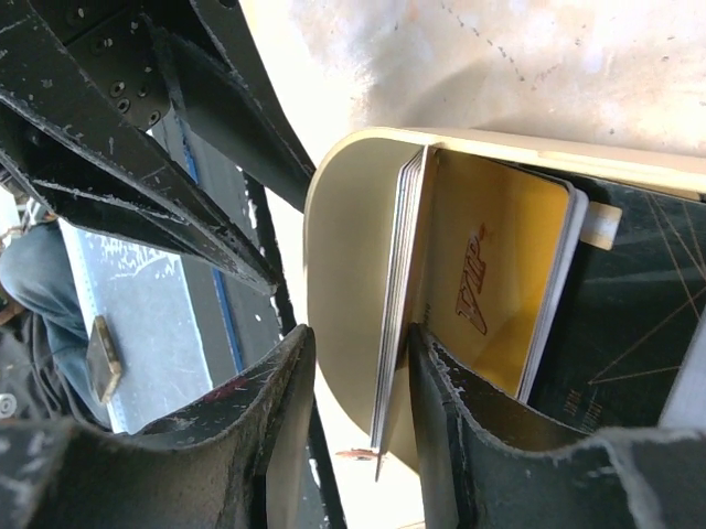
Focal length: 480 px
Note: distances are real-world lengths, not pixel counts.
How far is the spot at (x=239, y=335) to the spot at (x=544, y=204)?
Answer:
24.7 cm
Which is nearer in depth, the spot at (x=317, y=283) or the spot at (x=269, y=231)?
Answer:
the spot at (x=317, y=283)
Depth reading at the spot at (x=239, y=335)?
Answer:
32.2 cm
Looking from the camera, how much further away is the spot at (x=128, y=308) than the spot at (x=544, y=204)?
Answer:
39.5 cm
Depth estimate for the spot at (x=487, y=51), please.
Answer:
14.6 cm
How far is the spot at (x=449, y=143) from where the picture was taken?
Answer:
10.8 cm
how far the spot at (x=128, y=308) from the spot at (x=449, y=143)
Answer:
48.6 cm
